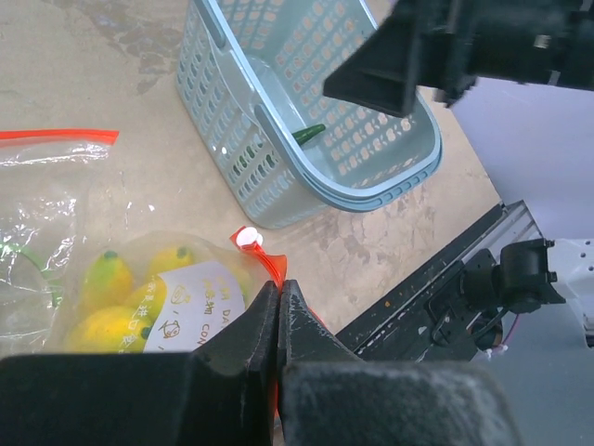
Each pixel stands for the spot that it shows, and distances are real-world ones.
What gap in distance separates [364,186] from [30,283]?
348 mm

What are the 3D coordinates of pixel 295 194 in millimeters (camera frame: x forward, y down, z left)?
(321, -28, 5)

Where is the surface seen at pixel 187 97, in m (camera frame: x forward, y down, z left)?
(0.394, -0.141, 0.125)

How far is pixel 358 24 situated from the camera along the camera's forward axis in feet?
1.294

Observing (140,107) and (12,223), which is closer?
(12,223)

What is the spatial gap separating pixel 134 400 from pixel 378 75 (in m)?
0.267

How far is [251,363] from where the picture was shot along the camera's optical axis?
68 millimetres

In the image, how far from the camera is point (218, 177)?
430 millimetres

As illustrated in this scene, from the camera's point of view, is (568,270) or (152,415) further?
(568,270)

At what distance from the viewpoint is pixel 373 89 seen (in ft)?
0.870

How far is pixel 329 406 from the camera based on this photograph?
3.0 cm

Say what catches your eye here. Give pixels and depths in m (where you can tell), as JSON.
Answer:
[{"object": "bananas", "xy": [111, 279]}, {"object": "zip-top bag", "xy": [56, 186], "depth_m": 0.344}]

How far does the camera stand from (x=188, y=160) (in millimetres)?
420

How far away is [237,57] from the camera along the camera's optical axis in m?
0.285

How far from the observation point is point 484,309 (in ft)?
1.828

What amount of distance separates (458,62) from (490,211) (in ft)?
1.749

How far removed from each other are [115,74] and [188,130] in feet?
0.328

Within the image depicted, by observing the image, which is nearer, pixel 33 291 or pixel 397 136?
pixel 33 291
